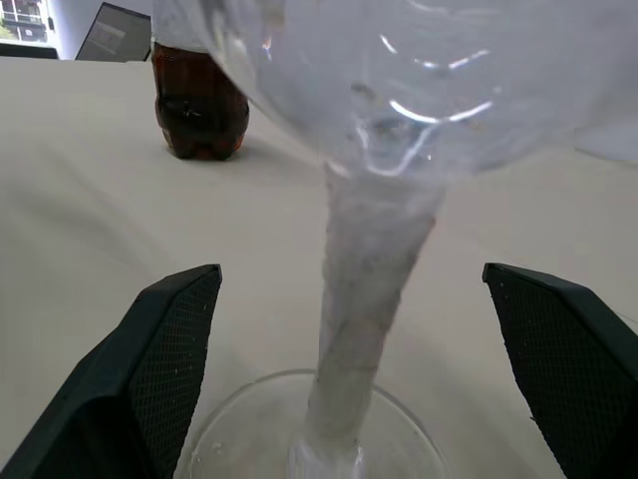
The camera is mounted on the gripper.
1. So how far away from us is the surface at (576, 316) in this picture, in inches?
It's 2.7 in away.
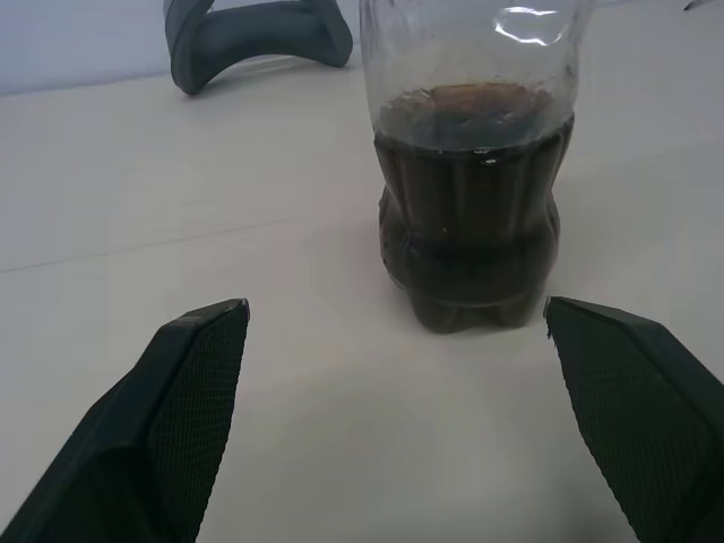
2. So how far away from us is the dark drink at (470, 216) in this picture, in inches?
It's 5.0 in away.
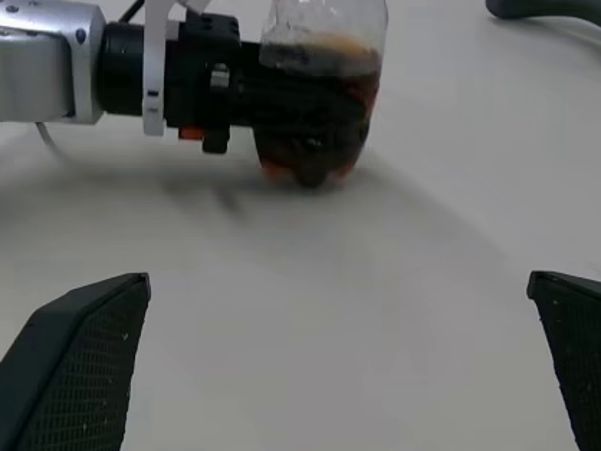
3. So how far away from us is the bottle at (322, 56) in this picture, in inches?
It's 11.7 in away.
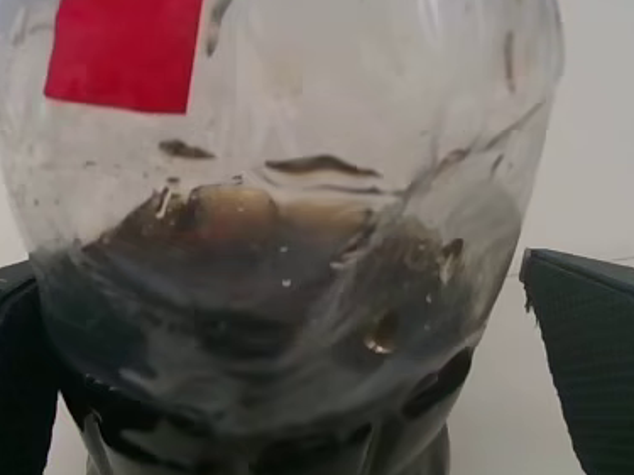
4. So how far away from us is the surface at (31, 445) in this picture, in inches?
It's 3.0 in away.
